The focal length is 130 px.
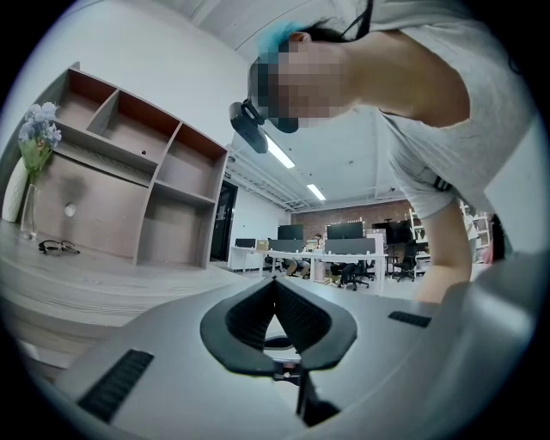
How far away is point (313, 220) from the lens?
188.26 inches

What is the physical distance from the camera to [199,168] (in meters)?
0.57

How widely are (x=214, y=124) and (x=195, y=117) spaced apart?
130 mm

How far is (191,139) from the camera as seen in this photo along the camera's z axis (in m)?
0.48

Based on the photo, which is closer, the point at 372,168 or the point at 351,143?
the point at 351,143

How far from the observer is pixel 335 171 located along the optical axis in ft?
10.32

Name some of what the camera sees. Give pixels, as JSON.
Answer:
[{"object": "flower vase", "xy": [30, 215]}]

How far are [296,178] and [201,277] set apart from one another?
3.35 metres

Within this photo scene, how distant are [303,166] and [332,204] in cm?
216.3

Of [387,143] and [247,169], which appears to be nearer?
[387,143]

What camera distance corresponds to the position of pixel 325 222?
4554 millimetres

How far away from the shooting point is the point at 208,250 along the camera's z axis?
1.580 ft

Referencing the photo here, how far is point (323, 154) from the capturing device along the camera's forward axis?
8.544 feet

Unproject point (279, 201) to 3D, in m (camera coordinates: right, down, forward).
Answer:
(0.163, -0.624, 4.625)

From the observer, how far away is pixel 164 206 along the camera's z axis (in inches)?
17.22

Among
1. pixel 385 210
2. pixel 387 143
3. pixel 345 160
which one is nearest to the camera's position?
pixel 387 143

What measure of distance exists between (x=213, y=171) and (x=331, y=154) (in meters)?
2.78

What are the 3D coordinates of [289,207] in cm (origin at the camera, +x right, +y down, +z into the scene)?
(52.5, -42.5, 482.8)
